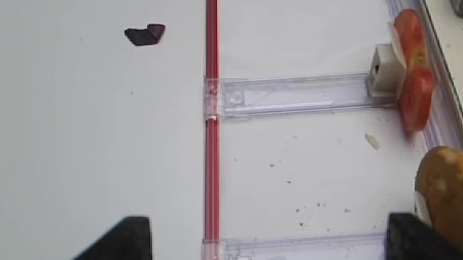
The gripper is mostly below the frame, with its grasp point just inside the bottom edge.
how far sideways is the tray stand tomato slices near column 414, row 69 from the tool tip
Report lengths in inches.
right: 4.1 inches
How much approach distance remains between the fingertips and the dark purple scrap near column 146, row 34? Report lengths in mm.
352 millimetres
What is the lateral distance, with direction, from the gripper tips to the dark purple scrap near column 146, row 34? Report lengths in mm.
left: 104 millimetres
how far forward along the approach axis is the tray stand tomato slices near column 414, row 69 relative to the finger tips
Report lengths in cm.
24.1 centimetres
